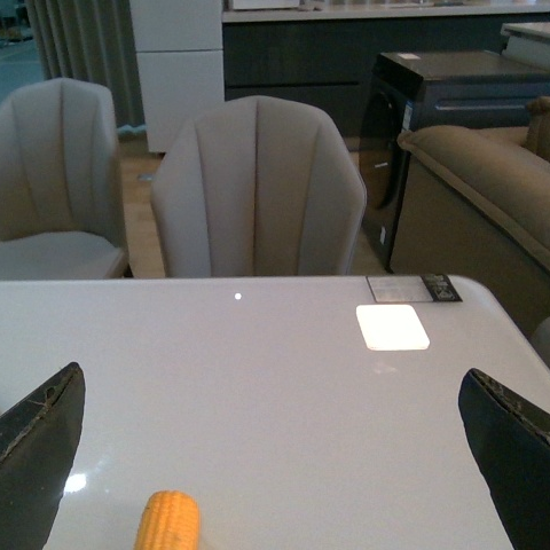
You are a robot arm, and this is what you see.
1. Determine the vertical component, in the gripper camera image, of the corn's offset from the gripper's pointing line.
down 284 mm
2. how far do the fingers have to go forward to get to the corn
around 148 mm
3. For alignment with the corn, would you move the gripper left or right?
left
